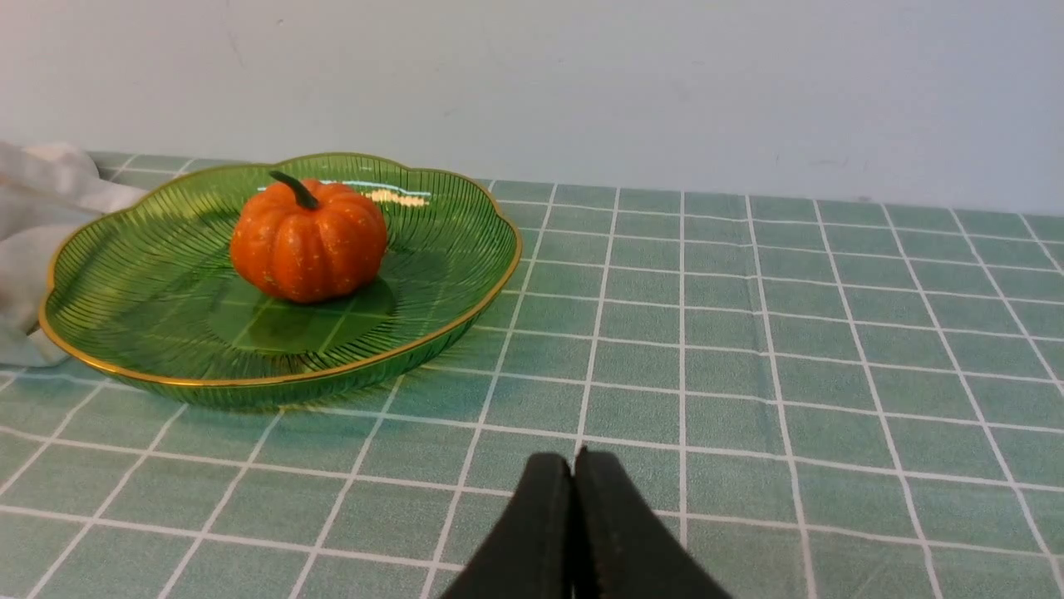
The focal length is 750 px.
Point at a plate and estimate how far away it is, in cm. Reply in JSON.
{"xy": [274, 385], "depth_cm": 33.5}
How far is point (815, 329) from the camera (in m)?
0.407
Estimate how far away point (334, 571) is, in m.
0.284
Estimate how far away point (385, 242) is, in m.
0.443
